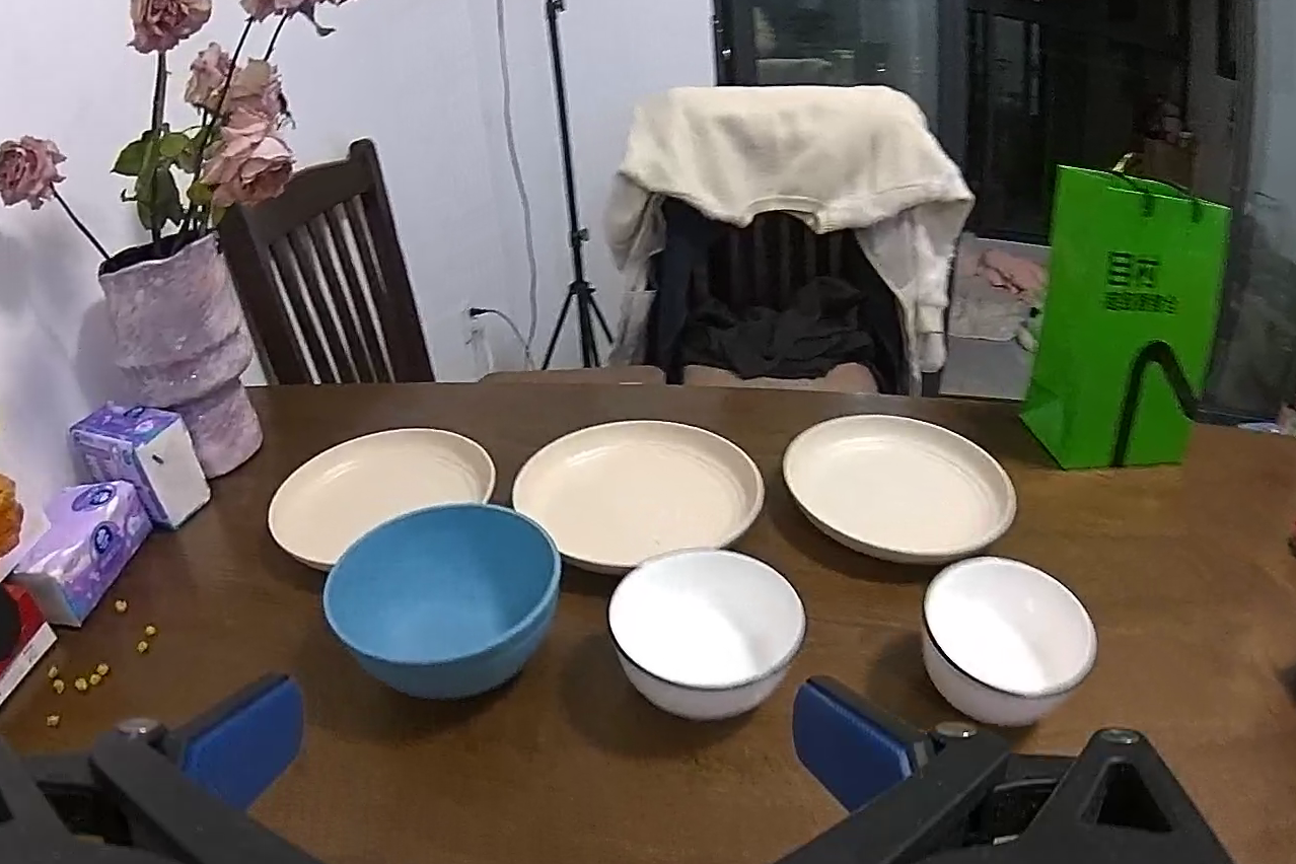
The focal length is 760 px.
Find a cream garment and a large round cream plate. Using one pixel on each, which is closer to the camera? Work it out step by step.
Cream garment: at (844, 158), depth ≈ 120.4 cm
Large round cream plate: at (376, 479), depth ≈ 68.5 cm
Comparison: 68.5 < 120.4
Answer: large round cream plate
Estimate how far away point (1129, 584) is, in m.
0.470
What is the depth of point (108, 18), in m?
0.597
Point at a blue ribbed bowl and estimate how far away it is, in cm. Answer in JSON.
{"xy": [444, 602], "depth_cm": 52.4}
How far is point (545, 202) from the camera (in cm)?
174.6
